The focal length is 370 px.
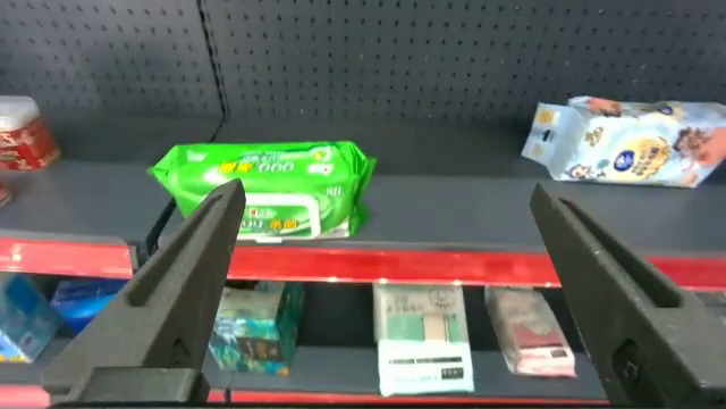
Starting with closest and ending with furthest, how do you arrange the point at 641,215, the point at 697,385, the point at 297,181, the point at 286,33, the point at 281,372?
the point at 697,385
the point at 297,181
the point at 641,215
the point at 286,33
the point at 281,372

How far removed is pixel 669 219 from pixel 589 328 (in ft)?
1.599

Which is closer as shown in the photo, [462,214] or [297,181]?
[297,181]

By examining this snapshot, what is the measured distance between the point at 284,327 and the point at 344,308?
201 millimetres

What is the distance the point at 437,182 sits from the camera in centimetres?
51.9

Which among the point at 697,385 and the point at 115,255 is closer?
the point at 697,385

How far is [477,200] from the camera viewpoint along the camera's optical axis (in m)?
0.487

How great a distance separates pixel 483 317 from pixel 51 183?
2.603 ft

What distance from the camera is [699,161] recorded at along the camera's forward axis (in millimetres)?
490

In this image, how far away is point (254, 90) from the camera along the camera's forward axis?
62.8cm

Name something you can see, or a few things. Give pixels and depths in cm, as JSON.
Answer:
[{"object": "white cartoon-printed pack", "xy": [630, 143], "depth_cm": 47.2}, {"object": "red-white jar", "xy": [17, 134], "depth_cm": 47.8}, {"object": "green wipes pack", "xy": [263, 186], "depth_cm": 36.4}]

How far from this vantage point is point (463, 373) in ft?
2.268

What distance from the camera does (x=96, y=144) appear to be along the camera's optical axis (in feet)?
1.863

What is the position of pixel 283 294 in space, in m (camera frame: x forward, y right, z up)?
(0.625, -0.131, -0.141)

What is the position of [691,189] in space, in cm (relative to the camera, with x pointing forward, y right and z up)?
(51.6, 45.4, 2.8)

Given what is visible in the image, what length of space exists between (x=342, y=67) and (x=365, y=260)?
0.341m

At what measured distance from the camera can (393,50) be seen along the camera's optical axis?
0.593 meters

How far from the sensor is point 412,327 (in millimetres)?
709
